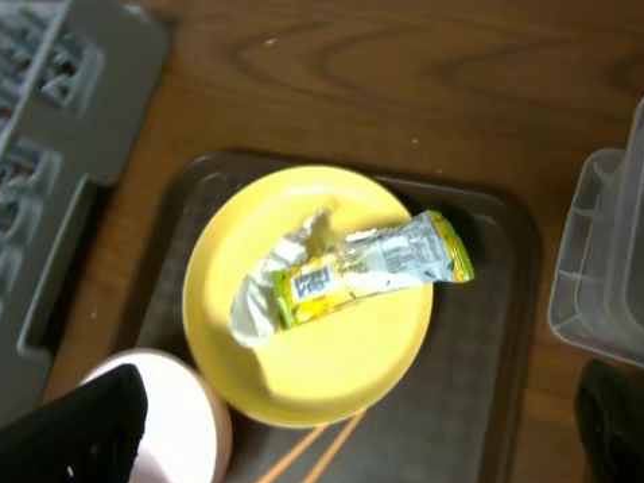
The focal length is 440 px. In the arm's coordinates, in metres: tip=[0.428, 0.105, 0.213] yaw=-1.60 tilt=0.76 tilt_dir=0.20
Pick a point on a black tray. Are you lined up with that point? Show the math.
Black tray: pixel (431, 437)
Going straight down, the gripper lands at: (421, 386)
Gap right in the image ≈ 0.006 m
Gap up in the image ≈ -0.033 m
Image right, in the arm's axes = (cos(yaw), sin(yaw)) = (cos(-1.60), sin(-1.60)) = (-0.029, -1.000)
Image up, in the arm's axes = (-sin(yaw), cos(yaw)) = (1.000, -0.029)
Move = gap right · image right + gap up · image up = 0.006 · (-0.029, -1.000) + (-0.033) · (1.000, -0.029) = (-0.033, -0.005) m
Target = tip + move = (0.428, 0.105) + (-0.033, -0.005) = (0.395, 0.100) m
Distance to move = √((-0.033)² + (-0.005)²) = 0.033 m
Lined up (within 0.02 m)? 0.033 ≥ 0.02, so no
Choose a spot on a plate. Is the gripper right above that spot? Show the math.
Plate: pixel (299, 382)
Going straight down, the gripper lands at: (421, 386)
Gap right in the image ≈ -0.086 m
Gap up in the image ≈ 0.001 m
Image right, in the arm's axes = (cos(yaw), sin(yaw)) = (cos(-1.60), sin(-1.60)) = (-0.029, -1.000)
Image up, in the arm's axes = (-sin(yaw), cos(yaw)) = (1.000, -0.029)
Move = gap right · image right + gap up · image up = -0.086 · (-0.029, -1.000) + 0.001 · (1.000, -0.029) = (0.003, 0.086) m
Target = tip + move = (0.428, 0.105) + (0.003, 0.086) = (0.431, 0.191) m
Distance to move = √(0.003² + 0.086²) = 0.086 m
Lined up (within 0.02 m)? 0.086 ≥ 0.02, so no
